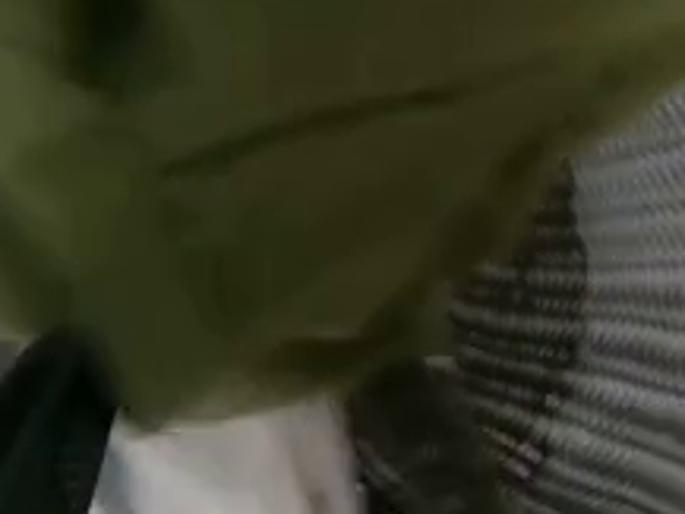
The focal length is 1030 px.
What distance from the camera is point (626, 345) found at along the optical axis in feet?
1.726

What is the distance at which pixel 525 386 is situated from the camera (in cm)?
57.1

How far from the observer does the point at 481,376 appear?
1.920 feet

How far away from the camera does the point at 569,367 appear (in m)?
0.560

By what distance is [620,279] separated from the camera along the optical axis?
20.83 inches

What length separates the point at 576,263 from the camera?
55.5 centimetres

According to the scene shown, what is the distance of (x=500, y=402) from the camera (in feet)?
1.891

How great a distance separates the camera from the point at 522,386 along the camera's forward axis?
57.2 cm
